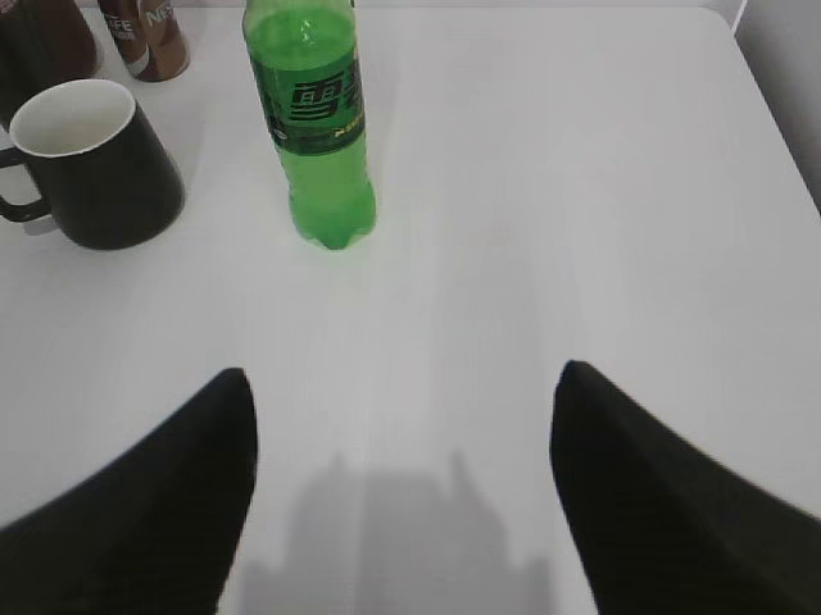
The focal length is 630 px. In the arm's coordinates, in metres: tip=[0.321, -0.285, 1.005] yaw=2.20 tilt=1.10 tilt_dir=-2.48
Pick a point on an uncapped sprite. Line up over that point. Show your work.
Uncapped sprite: pixel (314, 122)
Spot straight below the gripper: below the picture
Offset right in the picture ~ -0.053 m
Offset up in the picture ~ 0.234 m
Picture right, in the arm's axes = (cos(yaw), sin(yaw)) = (cos(2.20), sin(2.20)) = (-0.589, 0.808)
Picture up, in the arm's axes = (-sin(yaw), cos(yaw)) = (-0.808, -0.589)
Move = offset right * picture right + offset up * picture up = -0.053 * (-0.589, 0.808) + 0.234 * (-0.808, -0.589) = (-0.158, -0.181) m
Goal = tip + move = (0.321, -0.285) + (-0.158, -0.181) = (0.163, -0.466) m
Length of the move = sqrt((-0.158)**2 + (-0.181)**2) = 0.240 m
Already lined up (within 0.02 m)? 0.240 >= 0.02, so no
